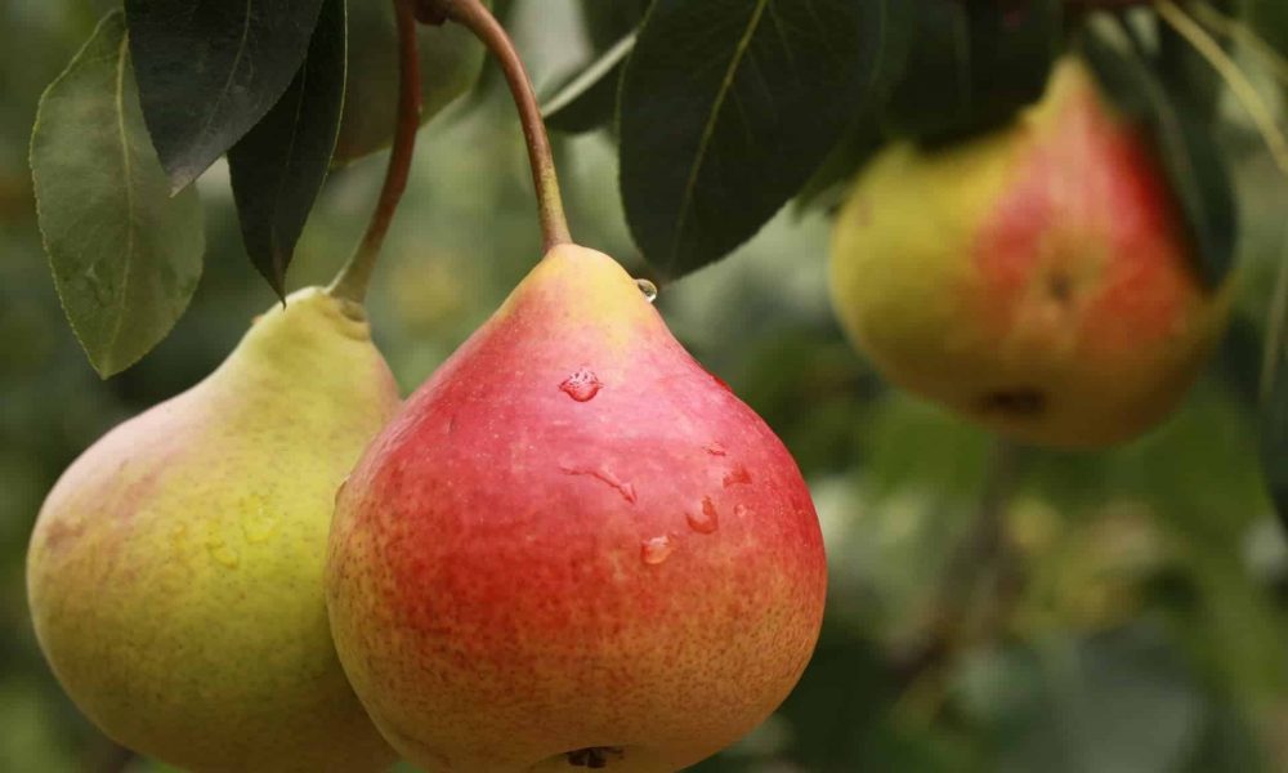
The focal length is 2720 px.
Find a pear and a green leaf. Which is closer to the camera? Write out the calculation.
Pear: pixel (1028, 273), depth ≈ 50.9 cm
Green leaf: pixel (111, 208), depth ≈ 40.5 cm
Compare the depths: 40.5 < 50.9
Closer to the camera: green leaf
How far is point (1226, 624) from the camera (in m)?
0.718
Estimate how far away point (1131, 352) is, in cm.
51.3
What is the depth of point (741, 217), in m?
0.420
